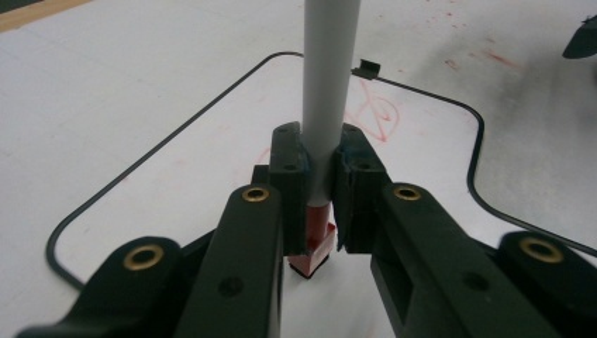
Out of the grey marker at pixel <327, 85> and the spot at <414, 51>, closest to the camera is the grey marker at pixel <327, 85>.
Out of the spot at <535, 157> and the spot at <507, 42>, closest to the camera is the spot at <535, 157>.
Out of the spot at <354, 89> and the spot at <342, 251>, closest to the camera is the spot at <342, 251>.
